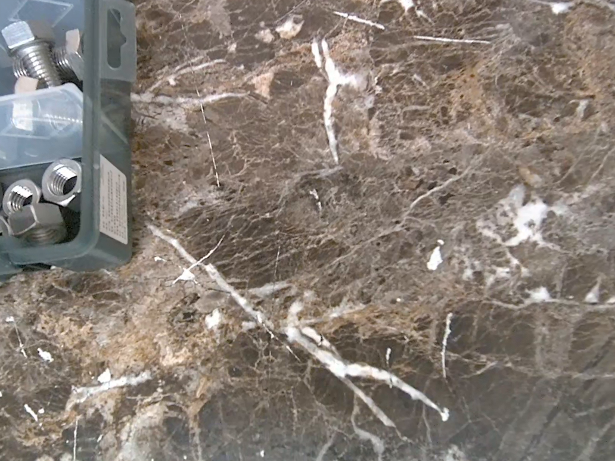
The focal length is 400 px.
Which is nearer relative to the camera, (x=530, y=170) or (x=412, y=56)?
(x=530, y=170)

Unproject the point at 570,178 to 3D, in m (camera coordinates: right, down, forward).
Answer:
(0.127, -0.023, 0.206)

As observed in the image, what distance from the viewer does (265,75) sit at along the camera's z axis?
233mm

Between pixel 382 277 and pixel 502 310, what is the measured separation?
0.06 meters

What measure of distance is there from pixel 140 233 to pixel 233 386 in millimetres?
91

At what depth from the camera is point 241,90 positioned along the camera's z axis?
231 mm

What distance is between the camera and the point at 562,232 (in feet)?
0.66

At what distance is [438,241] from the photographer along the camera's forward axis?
0.663 ft

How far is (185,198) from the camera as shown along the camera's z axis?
0.711 feet

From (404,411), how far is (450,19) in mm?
195

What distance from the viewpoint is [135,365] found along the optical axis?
0.640 ft

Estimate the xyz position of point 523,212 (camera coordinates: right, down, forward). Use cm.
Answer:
(10.4, -0.8, 20.3)

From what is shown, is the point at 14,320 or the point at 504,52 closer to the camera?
the point at 14,320

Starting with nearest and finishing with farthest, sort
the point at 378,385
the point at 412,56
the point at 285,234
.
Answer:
the point at 378,385, the point at 285,234, the point at 412,56

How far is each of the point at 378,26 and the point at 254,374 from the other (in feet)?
0.62

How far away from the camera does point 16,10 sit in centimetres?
20.8

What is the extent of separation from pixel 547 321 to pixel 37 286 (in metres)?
0.26

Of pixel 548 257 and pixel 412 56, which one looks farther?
pixel 412 56

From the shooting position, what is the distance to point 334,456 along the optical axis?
0.588 ft

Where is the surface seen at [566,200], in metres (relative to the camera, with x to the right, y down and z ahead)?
(0.124, -0.013, 0.204)

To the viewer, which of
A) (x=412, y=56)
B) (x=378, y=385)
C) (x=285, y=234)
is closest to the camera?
(x=378, y=385)

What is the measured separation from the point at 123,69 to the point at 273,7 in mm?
100

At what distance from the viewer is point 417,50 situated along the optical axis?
230 millimetres
